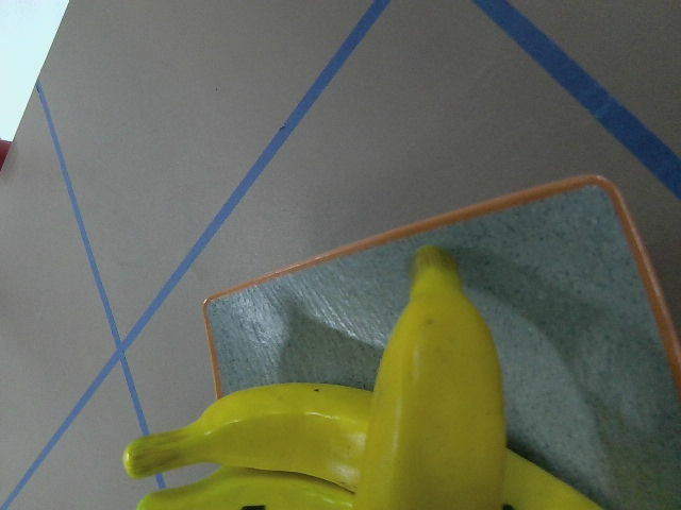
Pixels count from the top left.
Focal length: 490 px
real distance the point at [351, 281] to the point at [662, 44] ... 0.156 metres
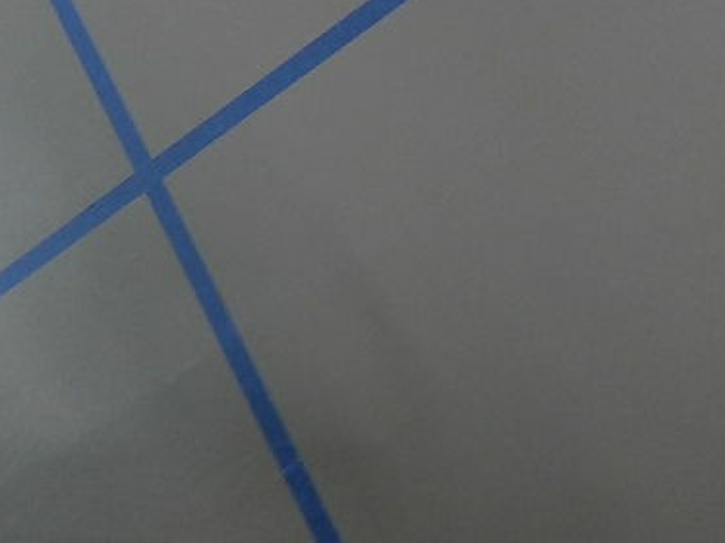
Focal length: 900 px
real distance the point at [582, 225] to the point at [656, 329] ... 0.043 metres
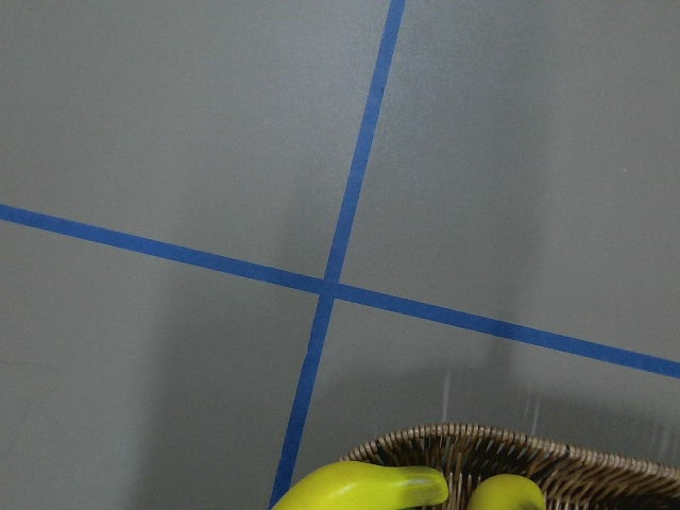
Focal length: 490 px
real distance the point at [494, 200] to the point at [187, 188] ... 0.204 metres
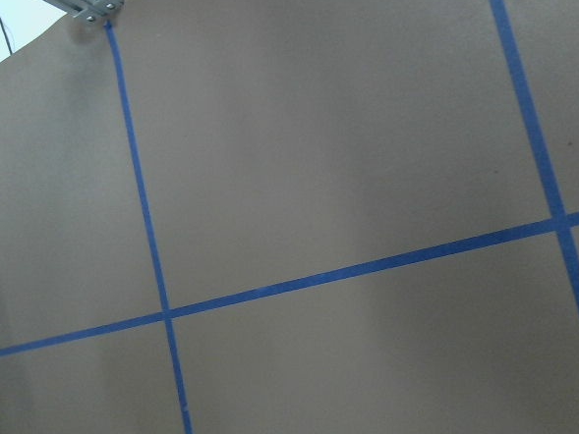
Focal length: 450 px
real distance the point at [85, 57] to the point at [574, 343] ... 0.600 metres
